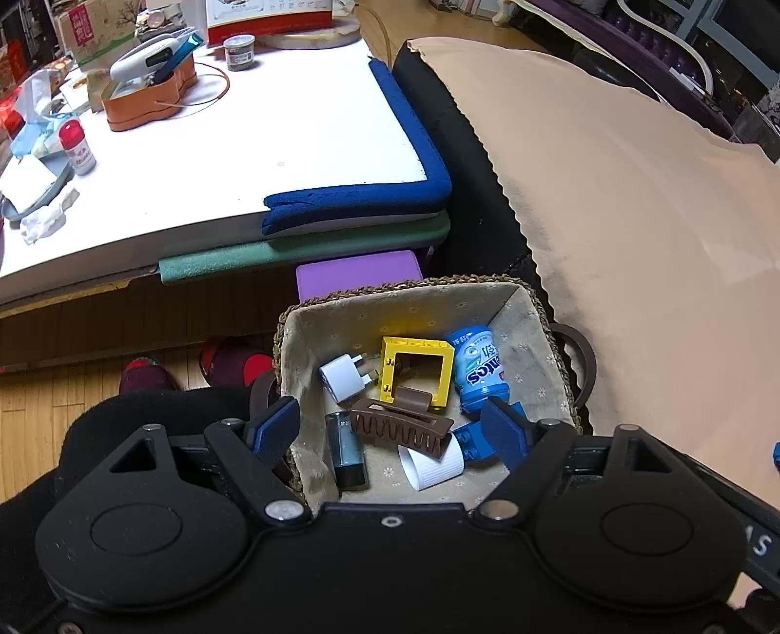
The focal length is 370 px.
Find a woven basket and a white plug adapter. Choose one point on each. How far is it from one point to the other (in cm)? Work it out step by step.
Woven basket: at (524, 343), depth ~ 31.2 cm
White plug adapter: at (344, 378), depth ~ 30.3 cm
Gap in the image plane ~ 16.1 cm
Depth gap = 31.2 - 30.3 = 0.9 cm
Straight-line distance = sqrt(gap in the image plane**2 + depth gap**2) = sqrt(16.1**2 + 0.9**2) = 16.1 cm
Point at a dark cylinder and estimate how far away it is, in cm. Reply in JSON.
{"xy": [349, 454], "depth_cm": 28.7}
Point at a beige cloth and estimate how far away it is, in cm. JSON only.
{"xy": [634, 220], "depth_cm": 30.9}
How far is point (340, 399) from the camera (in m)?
0.30
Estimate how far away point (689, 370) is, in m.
0.24
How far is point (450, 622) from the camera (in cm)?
3.6
